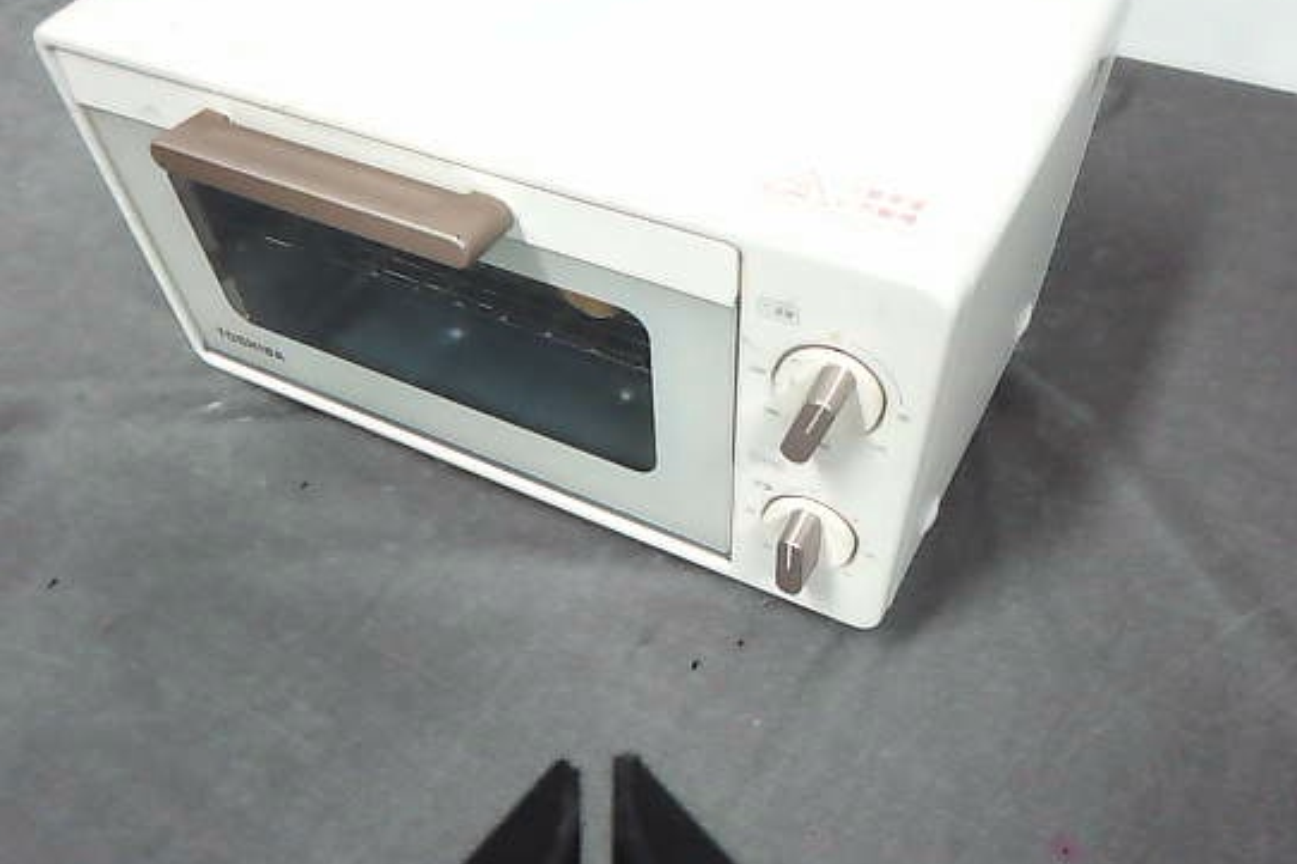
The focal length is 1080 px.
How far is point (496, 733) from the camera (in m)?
0.450
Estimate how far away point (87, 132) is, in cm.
46.2
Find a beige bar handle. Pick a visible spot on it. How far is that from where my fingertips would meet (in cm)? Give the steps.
Where the fingertips would meet: at (599, 794), depth ≈ 12.3 cm
Beige bar handle: at (415, 216), depth ≈ 35.4 cm
Forward = object depth - fingertip depth = 35.4 - 12.3 = 23.1 cm
Right of the fingertips ≈ -5.9 cm
Down from the fingertips ≈ -13.4 cm
Straight-line distance = √(forward² + right² + down²) = √(23.1² + (-5.9)² + (-13.4)²) = 27.3 cm
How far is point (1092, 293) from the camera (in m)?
0.570
